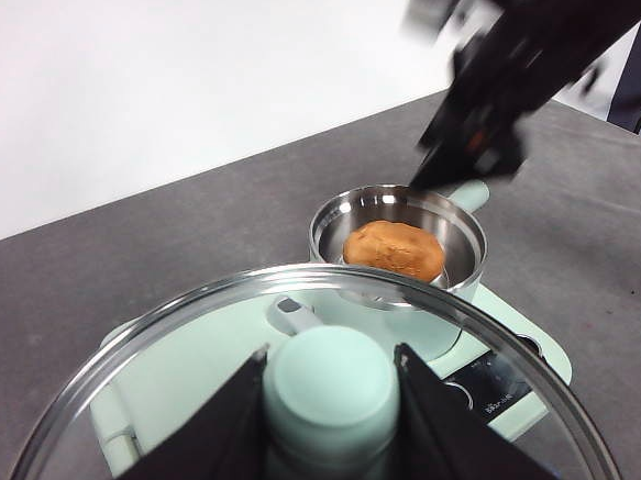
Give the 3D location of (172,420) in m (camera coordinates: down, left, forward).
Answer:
(0.132, 0.108, 0.367)

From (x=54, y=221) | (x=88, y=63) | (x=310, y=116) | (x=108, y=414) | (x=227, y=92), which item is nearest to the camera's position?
(x=108, y=414)

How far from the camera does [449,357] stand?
431 millimetres

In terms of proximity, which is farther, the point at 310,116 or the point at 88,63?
the point at 310,116

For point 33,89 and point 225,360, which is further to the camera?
point 33,89

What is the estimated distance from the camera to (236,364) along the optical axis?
398 mm

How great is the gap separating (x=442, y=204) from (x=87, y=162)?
47.5 centimetres

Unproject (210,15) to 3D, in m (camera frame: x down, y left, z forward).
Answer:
(-0.294, 0.144, 0.664)

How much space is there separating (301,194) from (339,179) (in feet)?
0.23

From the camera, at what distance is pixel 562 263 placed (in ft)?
2.04

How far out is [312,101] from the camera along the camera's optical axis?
0.84m

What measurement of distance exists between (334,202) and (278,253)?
18.5 centimetres

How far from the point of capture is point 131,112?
0.67 metres

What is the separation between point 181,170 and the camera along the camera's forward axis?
2.507 ft

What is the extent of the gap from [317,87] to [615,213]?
0.49m

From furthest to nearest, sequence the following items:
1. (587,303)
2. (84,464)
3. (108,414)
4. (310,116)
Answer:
1. (310,116)
2. (587,303)
3. (84,464)
4. (108,414)

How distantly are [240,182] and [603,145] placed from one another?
61.2 centimetres

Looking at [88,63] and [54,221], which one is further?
[54,221]

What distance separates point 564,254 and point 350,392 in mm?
615

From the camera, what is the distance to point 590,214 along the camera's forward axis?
69.7 cm

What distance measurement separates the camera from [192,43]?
670 millimetres

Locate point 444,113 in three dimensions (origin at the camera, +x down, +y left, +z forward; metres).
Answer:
(-0.107, -0.105, 0.421)

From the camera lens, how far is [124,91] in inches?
25.66
